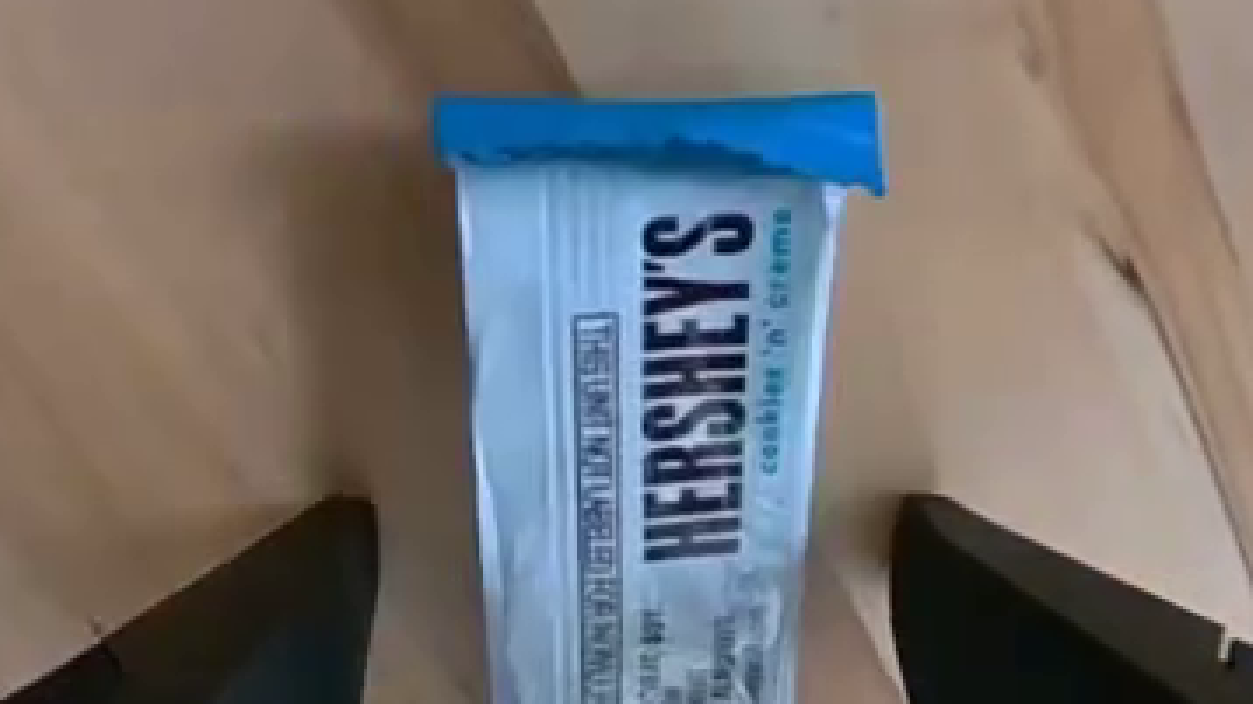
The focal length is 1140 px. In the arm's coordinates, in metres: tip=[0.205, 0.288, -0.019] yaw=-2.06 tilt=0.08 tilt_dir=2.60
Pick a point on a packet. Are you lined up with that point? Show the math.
Packet: at (645, 208)
Going straight down, the gripper lands at: (643, 544)
Gap right in the image ≈ -0.003 m
Gap up in the image ≈ 0.039 m
Image right, in the arm's axes = (cos(yaw), sin(yaw)) = (cos(-2.06), sin(-2.06)) = (-0.470, -0.883)
Image up, in the arm's axes = (-sin(yaw), cos(yaw)) = (0.883, -0.470)
Move = gap right * image right + gap up * image up = -0.003 * (-0.470, -0.883) + 0.039 * (0.883, -0.470) = (0.036, -0.016) m
Target = tip + move = (0.205, 0.288) + (0.036, -0.016) = (0.241, 0.272) m
Distance to move = sqrt(0.036^2 + (-0.016)^2) = 0.039 m
Lined up (within 0.02 m)? 0.039 >= 0.02, so no
